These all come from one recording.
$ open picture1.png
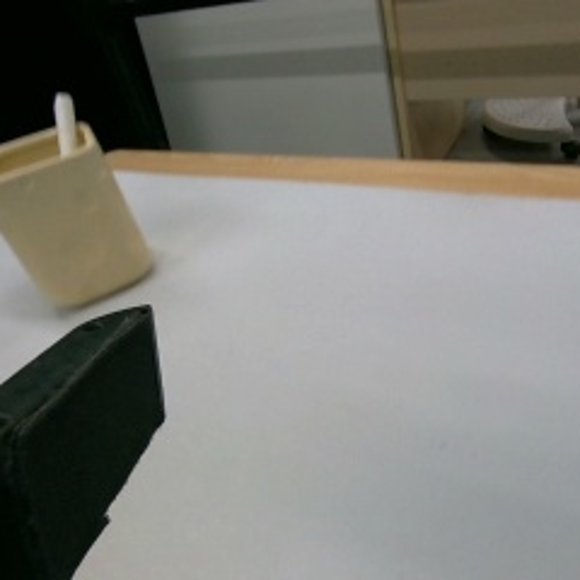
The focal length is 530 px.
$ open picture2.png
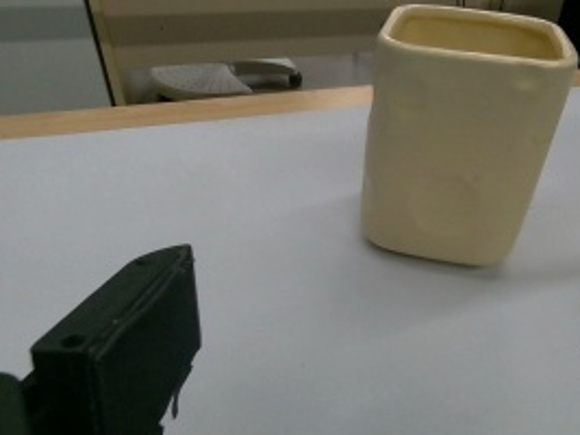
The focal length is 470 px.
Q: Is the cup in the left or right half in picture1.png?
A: Left.
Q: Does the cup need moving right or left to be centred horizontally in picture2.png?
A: Left.
